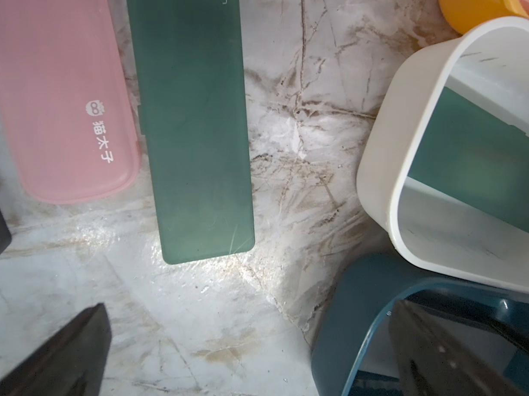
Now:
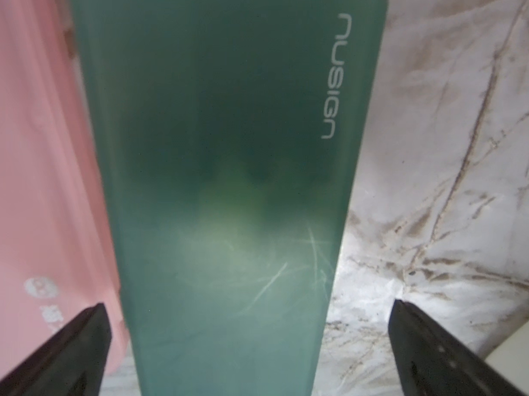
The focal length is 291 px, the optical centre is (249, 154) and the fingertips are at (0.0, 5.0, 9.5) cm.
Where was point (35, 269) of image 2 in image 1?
[92, 96]
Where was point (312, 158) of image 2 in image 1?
[220, 13]
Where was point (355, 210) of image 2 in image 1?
[257, 71]
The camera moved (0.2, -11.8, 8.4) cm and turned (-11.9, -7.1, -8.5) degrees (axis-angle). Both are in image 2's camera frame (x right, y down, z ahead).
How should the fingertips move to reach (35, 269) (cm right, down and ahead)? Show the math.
Match in image 1: (92, 96)
Lens distortion: small
Without the rotation = (92, 96) rotated by (11.9, 7.1, 8.5) degrees = (141, 14)
Shift in y = 14 - 269 = -255 px
Pixels from centre = 14 - 154 = -140 px
Depth = (focal length * move down - pixels from centre * move ahead) / shift = (291 * (-11.8) - (-140) * 8.4) / (-255) = (-3433.8 - (-1176)) / (-255) = -2257.8 / (-255) = 8.9 cm
Right of the camera ≈ -6.6 cm
Down from the camera ≈ 3.3 cm
Offset = (right, down, depth) - fingertips = (-6.6, 3.3, 8.9) - (0.0, 5.0, 9.5) = (-6.6, -1.7, -0.6) cm
Would closing now pinch that exact spot? no
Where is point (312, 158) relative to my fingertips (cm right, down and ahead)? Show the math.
Match in image 1: (220, 13)
Lens distortion: small, but non-square pixels can throw off triangulation
Depth ≈ 7.6 cm
Right of the camera = (x - centre x) * depth / focal length = (312 - 249) * 7.6 / 291 = 1.6 cm
Down from the camera = (y - centre y) * depth / focal length = (158 - 154) * 7.6 / 291 = 0.1 cm
Offset = (right, down, depth) - fingertips = (1.6, 0.1, 7.6) - (0.0, 5.0, 9.5) = (1.6, -4.9, -1.9) cm
Would closing now pinch that exact spot? no
